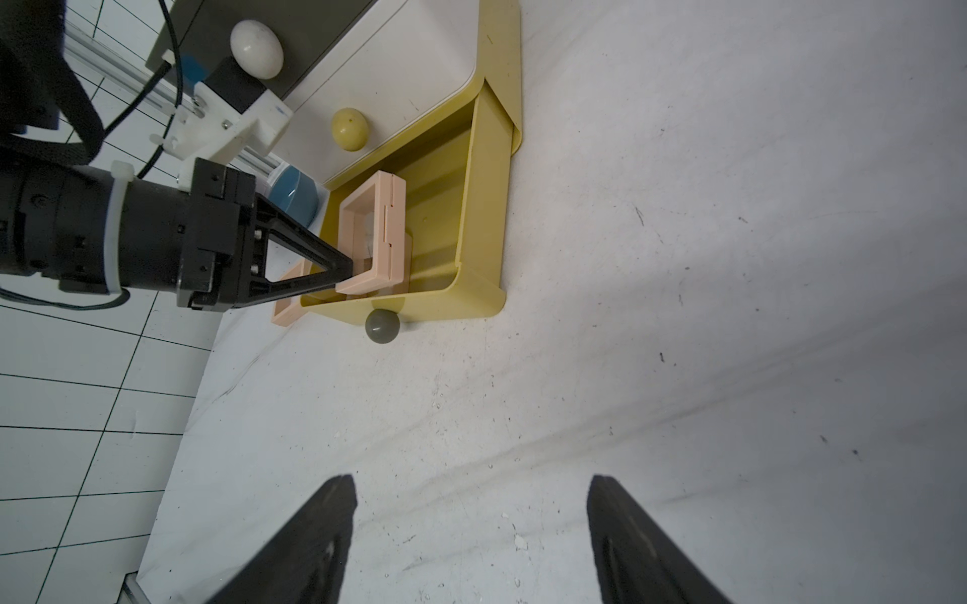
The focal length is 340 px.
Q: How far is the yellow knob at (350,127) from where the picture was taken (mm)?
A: 257
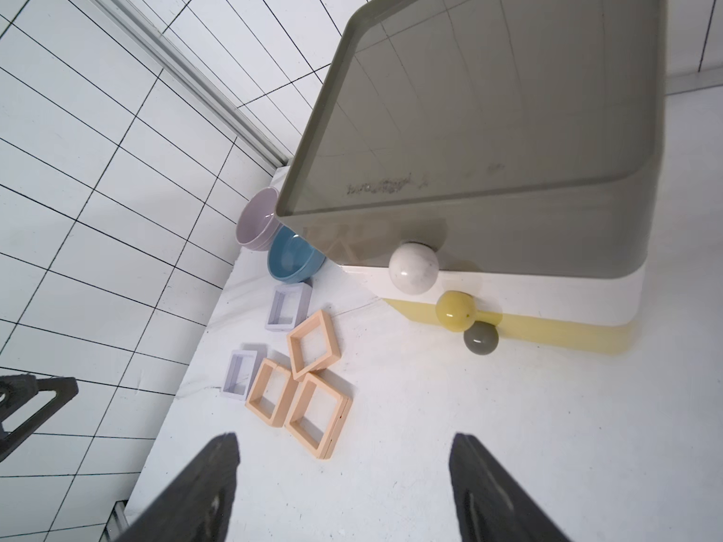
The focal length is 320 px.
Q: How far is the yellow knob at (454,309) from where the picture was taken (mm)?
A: 223
